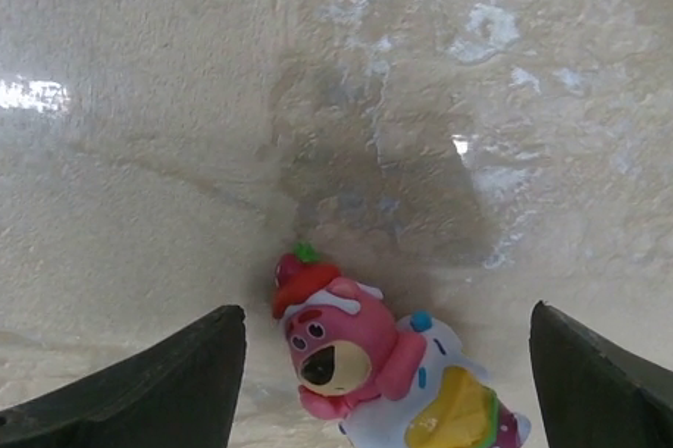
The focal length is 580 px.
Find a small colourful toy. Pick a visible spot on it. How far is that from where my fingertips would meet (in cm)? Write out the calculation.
Where the fingertips would meet: pixel (385, 313), depth ~ 14.9 cm
Small colourful toy: pixel (403, 392), depth ~ 13.7 cm
Forward = object depth - fingertip depth = 13.7 - 14.9 = -1.2 cm
Right of the fingertips ~ 0.4 cm
Down from the fingertips ~ 1.7 cm
Straight-line distance = sqrt(forward**2 + right**2 + down**2) = sqrt((-1.2)**2 + 0.4**2 + 1.7**2) = 2.1 cm
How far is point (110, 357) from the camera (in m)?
0.159
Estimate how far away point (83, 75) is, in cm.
12.2
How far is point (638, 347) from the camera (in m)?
0.198
